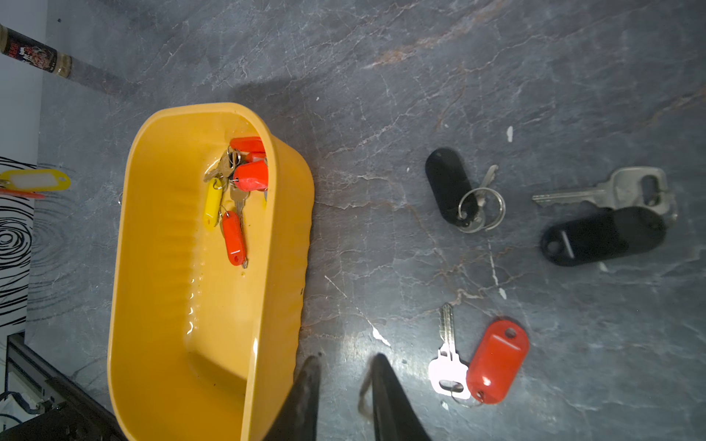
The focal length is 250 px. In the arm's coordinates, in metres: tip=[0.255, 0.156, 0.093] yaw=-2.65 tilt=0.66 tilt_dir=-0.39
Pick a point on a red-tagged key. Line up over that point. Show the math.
Red-tagged key: at (234, 237)
Where the gripper would land: (402, 300)
Offset right in the image ≈ -0.153 m
Offset up in the image ≈ 0.036 m
Image right, in the arm's axes = (cos(yaw), sin(yaw)) = (cos(-2.65), sin(-2.65)) = (-0.882, -0.472)
Image up, in the arm's axes = (-sin(yaw), cos(yaw)) = (0.472, -0.882)
Move = offset right × image right + offset up × image up = -0.153 × (-0.882, -0.472) + 0.036 × (0.472, -0.882) = (0.152, 0.040) m
New position = tip + move = (0.255, 0.156) + (0.152, 0.040) = (0.407, 0.196) m
Length of the move = √(0.152² + 0.040²) = 0.157 m
Already lined up (within 0.02 m)? 0.157 ≥ 0.02, so no
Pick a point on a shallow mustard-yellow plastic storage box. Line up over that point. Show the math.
Shallow mustard-yellow plastic storage box: at (207, 319)
Where the gripper would land: (402, 300)
Offset right in the image ≈ -0.198 m
Offset up in the image ≈ -0.042 m
Image right, in the arm's axes = (cos(yaw), sin(yaw)) = (cos(-2.65), sin(-2.65)) = (-0.882, -0.472)
Image up, in the arm's axes = (-sin(yaw), cos(yaw)) = (0.472, -0.882)
Move = offset right × image right + offset up × image up = -0.198 × (-0.882, -0.472) + (-0.042) × (0.472, -0.882) = (0.155, 0.131) m
New position = tip + move = (0.255, 0.156) + (0.155, 0.131) = (0.410, 0.287) m
Length of the move = √(0.155² + 0.131²) = 0.203 m
Already lined up (within 0.02 m)? 0.203 ≥ 0.02, so no
